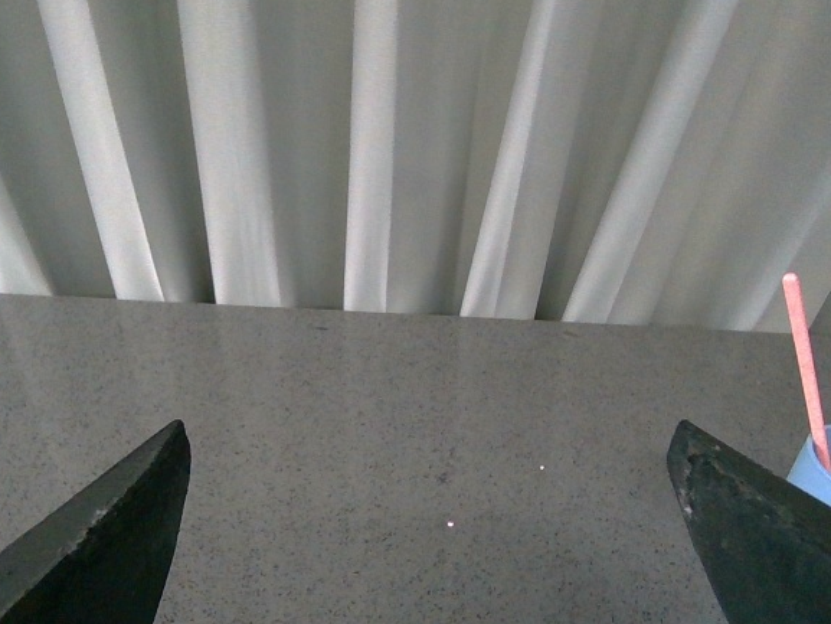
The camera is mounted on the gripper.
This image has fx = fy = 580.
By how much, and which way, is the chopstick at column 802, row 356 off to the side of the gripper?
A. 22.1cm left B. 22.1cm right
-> B. 22.1cm right
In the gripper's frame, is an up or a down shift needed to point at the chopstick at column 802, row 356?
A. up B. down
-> B. down
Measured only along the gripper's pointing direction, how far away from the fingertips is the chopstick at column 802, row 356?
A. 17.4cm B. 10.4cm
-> A. 17.4cm
